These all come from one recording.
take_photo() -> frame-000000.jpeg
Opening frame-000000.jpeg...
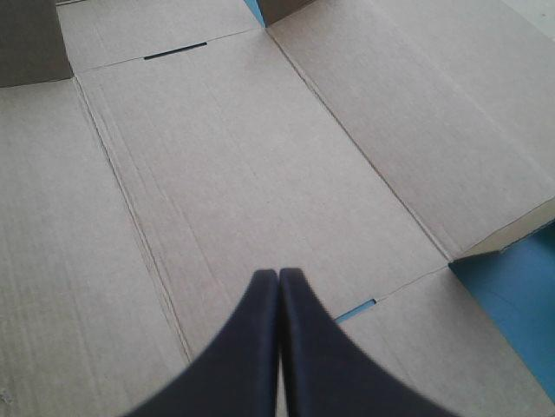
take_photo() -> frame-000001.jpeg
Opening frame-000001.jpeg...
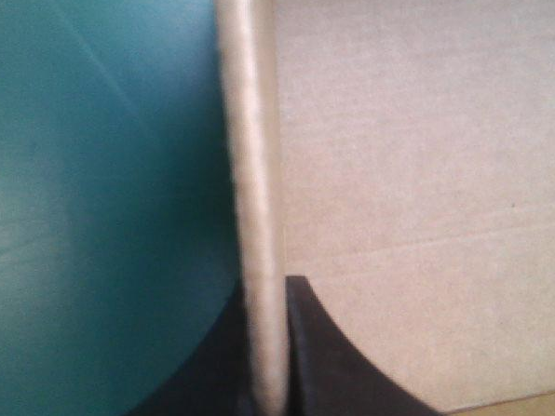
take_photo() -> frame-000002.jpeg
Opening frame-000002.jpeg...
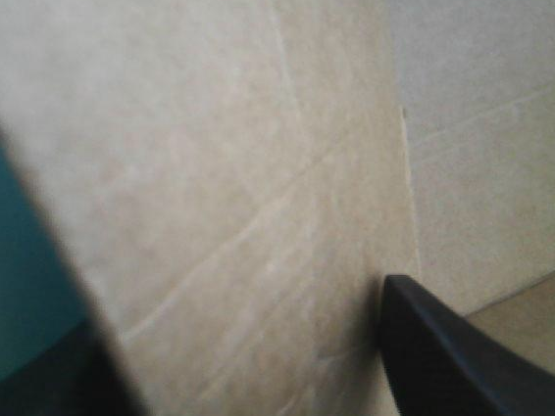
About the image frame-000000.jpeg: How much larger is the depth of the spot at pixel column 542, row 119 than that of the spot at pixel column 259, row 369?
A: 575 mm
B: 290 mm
B
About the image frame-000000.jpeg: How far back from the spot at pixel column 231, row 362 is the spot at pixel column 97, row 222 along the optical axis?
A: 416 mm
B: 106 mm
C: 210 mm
C
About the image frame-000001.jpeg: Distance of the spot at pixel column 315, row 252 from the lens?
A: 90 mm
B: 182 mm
B
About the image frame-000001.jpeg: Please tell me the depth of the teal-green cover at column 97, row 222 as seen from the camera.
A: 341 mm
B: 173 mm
B
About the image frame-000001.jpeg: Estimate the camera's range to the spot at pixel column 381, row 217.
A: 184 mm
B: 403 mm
A
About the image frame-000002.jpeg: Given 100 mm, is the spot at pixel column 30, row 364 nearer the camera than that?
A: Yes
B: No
A
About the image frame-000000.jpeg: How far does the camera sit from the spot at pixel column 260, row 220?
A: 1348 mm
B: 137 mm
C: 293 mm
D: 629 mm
C
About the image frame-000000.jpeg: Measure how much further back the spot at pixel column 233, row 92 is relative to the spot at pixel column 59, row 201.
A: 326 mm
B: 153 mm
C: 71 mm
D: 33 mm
C
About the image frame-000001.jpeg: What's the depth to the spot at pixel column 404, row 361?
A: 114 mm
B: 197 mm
B
